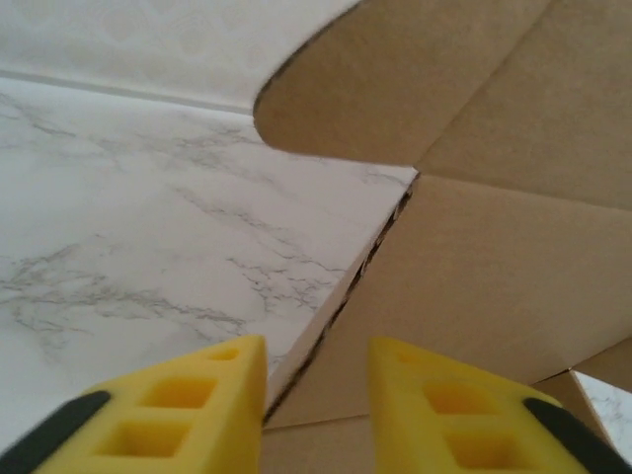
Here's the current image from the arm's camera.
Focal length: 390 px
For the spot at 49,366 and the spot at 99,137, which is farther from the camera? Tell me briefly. It would be the spot at 99,137.
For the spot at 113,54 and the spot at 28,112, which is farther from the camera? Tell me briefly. It would be the spot at 113,54.
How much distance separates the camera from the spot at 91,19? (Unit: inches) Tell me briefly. Depth: 13.1in.
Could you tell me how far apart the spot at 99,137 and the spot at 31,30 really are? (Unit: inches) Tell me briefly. The distance is about 4.3in.
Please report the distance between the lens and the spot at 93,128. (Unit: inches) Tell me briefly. Somewhere near 12.9in.
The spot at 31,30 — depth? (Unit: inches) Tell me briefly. Depth: 12.9in.
